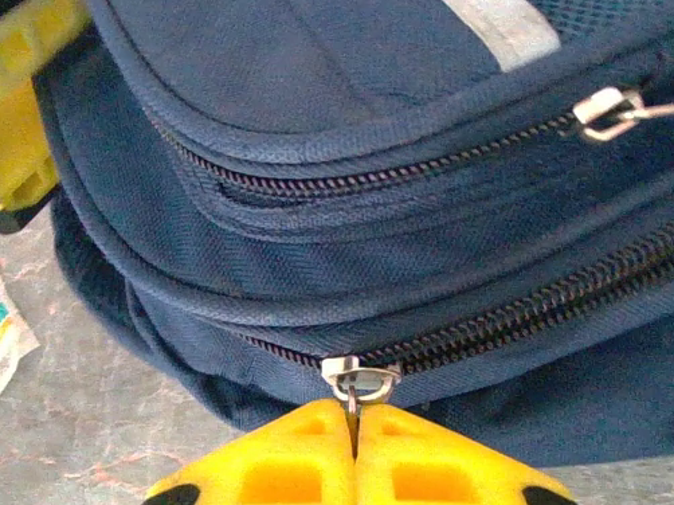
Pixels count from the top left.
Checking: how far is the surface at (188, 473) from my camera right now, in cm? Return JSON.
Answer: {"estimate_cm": 6.9}
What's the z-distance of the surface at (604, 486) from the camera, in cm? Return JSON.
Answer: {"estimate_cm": 17.1}
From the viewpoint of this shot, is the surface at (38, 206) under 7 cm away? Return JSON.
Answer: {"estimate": false}
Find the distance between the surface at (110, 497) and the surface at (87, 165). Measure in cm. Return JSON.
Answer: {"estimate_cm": 20.2}
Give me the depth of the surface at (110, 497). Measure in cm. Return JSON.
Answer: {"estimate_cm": 27.4}
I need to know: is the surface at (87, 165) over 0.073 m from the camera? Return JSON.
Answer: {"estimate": true}
